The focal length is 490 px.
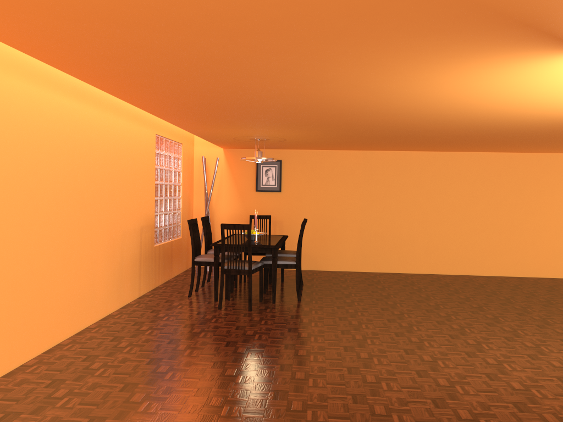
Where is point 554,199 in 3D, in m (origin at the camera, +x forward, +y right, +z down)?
(6.68, 3.74, -0.16)

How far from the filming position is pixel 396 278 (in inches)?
251

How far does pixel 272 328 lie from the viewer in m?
3.91

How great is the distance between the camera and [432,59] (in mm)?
2229

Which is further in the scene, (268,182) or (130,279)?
(268,182)

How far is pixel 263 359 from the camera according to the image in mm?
3185

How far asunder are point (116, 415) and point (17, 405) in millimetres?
528

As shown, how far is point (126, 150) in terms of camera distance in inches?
180

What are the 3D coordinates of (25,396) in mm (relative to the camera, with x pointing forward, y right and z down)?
(2541, -1334, 970)

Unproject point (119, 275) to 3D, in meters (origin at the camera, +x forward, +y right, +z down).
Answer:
(4.47, -1.48, 0.59)

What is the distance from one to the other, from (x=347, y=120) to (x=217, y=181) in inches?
129

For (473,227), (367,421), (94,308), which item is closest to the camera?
(367,421)

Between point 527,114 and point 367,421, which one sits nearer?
point 367,421

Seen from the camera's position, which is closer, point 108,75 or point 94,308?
point 108,75

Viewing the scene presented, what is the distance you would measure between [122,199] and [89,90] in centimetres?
108

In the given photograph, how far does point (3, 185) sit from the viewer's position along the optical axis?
279cm

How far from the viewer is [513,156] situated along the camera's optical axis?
6.70 metres

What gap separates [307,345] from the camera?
3493 millimetres

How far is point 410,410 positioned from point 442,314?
2.19 metres

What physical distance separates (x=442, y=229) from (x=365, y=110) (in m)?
3.72

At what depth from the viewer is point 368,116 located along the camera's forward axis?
12.8 feet

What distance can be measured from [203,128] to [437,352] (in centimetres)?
295

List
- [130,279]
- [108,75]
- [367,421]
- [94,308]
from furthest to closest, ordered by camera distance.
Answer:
[130,279] → [94,308] → [108,75] → [367,421]
